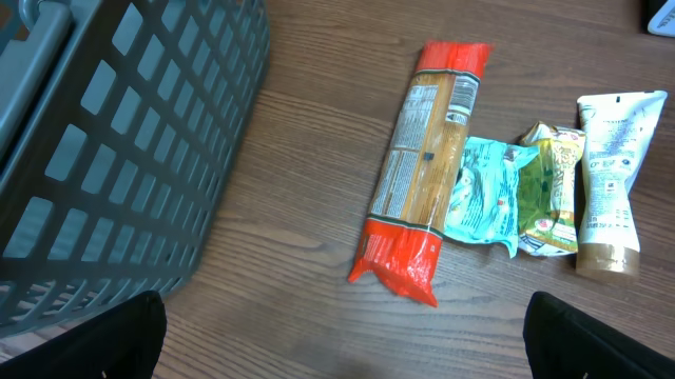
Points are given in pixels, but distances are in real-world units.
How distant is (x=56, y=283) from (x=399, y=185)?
276 mm

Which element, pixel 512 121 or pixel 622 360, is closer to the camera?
pixel 622 360

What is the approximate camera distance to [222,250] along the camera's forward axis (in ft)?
1.232

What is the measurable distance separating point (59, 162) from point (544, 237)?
36.0 cm

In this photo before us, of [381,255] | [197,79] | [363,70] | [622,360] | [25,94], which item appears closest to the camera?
[622,360]

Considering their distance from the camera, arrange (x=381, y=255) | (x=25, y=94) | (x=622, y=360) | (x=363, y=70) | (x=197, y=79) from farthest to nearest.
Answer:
(x=363, y=70)
(x=381, y=255)
(x=197, y=79)
(x=25, y=94)
(x=622, y=360)

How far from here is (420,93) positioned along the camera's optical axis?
0.383 m

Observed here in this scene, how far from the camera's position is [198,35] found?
24.3 centimetres

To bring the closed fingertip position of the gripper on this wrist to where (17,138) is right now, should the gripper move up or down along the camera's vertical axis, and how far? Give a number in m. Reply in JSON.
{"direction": "up", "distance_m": 0.054}

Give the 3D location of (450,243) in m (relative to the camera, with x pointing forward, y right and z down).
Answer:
(0.364, 0.119, 0.057)

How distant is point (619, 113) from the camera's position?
368 mm

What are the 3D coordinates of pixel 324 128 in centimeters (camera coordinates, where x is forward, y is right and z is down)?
(41.3, -1.8, -7.4)

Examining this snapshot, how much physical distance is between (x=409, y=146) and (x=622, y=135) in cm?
22.0

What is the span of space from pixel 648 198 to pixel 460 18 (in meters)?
0.306

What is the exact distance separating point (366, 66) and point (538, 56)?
217 mm

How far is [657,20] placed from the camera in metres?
0.411

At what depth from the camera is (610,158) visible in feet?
1.111

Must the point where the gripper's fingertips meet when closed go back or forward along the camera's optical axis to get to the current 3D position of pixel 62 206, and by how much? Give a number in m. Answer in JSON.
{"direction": "forward", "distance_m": 0.068}

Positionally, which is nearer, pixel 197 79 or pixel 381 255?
pixel 197 79

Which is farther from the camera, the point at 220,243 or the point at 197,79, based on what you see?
the point at 220,243

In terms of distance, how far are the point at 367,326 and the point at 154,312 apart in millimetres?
286

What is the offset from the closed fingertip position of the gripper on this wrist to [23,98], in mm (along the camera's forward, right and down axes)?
(33, -118, -68)

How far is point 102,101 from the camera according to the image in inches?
6.71

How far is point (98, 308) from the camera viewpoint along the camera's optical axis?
214 millimetres

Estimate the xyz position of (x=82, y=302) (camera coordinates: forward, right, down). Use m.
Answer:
(0.199, -0.150, 0.066)

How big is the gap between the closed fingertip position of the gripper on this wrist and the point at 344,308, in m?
0.270

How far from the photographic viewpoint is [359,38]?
0.450m
